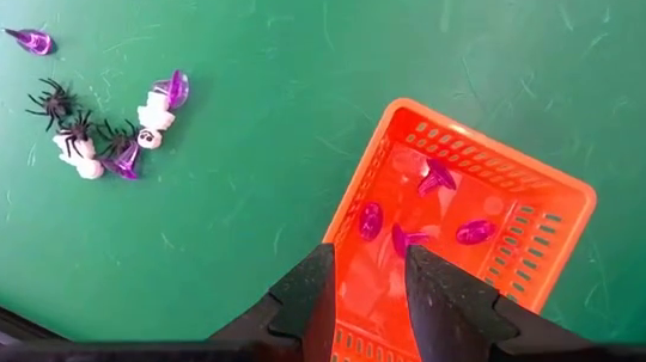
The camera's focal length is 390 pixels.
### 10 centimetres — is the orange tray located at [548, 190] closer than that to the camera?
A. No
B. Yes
A. No

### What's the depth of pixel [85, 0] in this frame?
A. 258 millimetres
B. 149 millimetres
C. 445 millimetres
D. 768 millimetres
A. 258 millimetres

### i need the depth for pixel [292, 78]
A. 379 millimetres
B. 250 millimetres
B. 250 millimetres

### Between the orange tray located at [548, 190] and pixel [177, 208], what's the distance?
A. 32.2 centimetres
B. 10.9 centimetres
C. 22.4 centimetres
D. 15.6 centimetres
C. 22.4 centimetres

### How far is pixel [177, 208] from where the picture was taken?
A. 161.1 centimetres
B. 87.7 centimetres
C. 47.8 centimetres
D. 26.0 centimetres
D. 26.0 centimetres

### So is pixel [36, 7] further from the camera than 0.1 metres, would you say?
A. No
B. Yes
B. Yes

